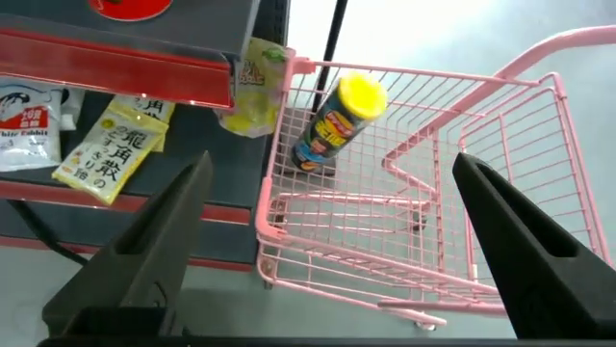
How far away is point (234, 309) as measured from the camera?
1.012 metres

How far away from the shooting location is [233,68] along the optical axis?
0.813 feet

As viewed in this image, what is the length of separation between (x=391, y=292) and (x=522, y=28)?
69.55 inches

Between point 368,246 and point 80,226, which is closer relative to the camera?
point 80,226

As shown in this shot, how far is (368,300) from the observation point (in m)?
1.065

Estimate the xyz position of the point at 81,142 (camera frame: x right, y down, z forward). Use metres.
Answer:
(-0.444, -0.064, 0.622)

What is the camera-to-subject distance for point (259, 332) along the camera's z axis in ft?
3.280

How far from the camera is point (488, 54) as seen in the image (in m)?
1.730

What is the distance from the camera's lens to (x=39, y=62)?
0.243 m

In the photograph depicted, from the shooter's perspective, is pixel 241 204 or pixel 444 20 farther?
pixel 444 20

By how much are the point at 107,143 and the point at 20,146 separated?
0.482ft

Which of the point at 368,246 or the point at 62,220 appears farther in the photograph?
the point at 368,246

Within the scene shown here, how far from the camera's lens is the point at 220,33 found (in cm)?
24.9

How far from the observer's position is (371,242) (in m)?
1.173

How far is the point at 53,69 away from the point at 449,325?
1282 millimetres

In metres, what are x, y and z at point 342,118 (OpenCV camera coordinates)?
(0.047, -0.073, 0.414)

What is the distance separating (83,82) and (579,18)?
2685 mm

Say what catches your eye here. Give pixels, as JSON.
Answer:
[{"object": "cart", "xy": [270, 231]}]
